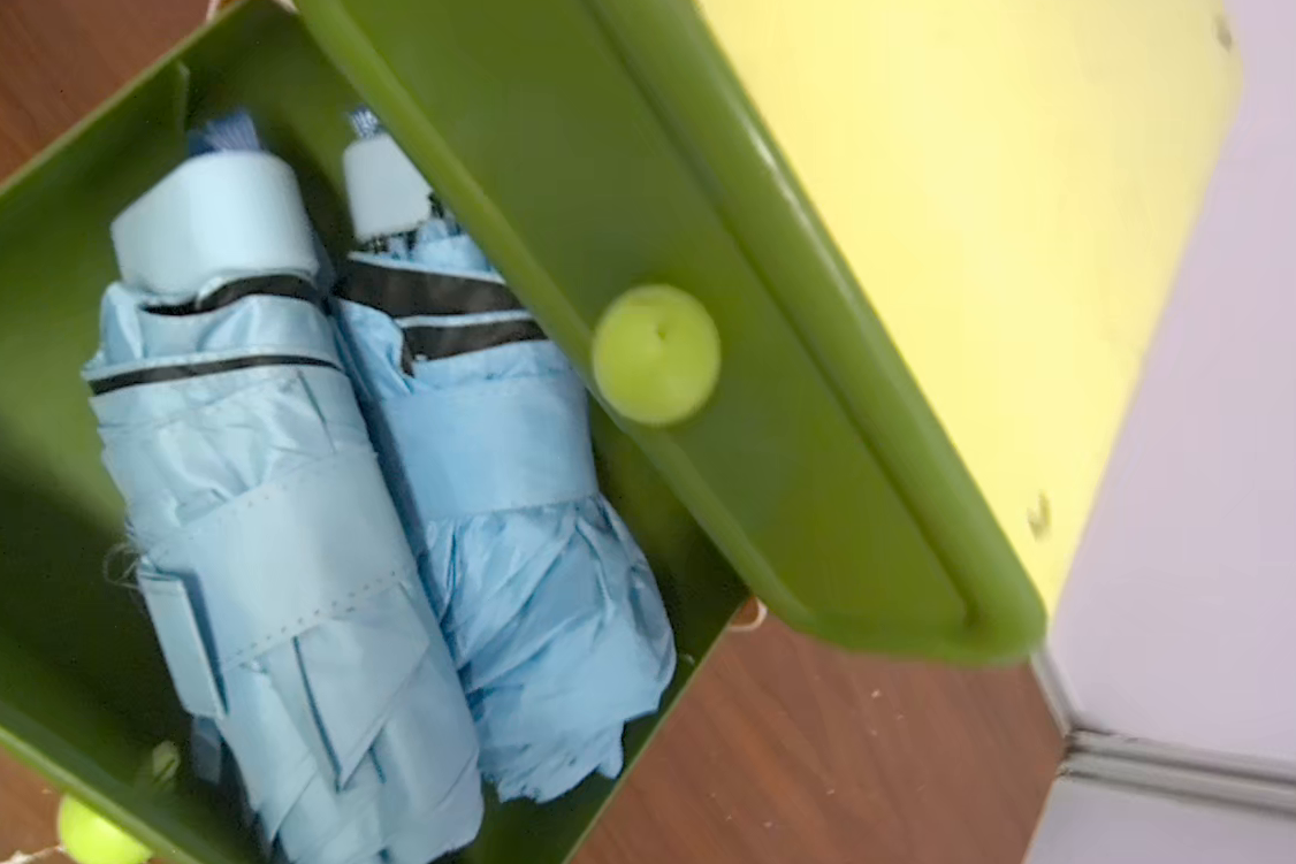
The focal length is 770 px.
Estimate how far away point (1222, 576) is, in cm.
48.4
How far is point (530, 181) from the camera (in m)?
0.134
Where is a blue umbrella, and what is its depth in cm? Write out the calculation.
Position in the image: (279, 576)
Edge pixels: (137, 559), (382, 478)
Span in the image = √((382 - 137)² + (559 - 478)²) = 258 px
Real span ≈ 5.8 cm
Distance from the camera = focal length × real span / span in the image = 770 × 5.8 / 258 = 17.3 cm
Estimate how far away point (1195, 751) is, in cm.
57.1
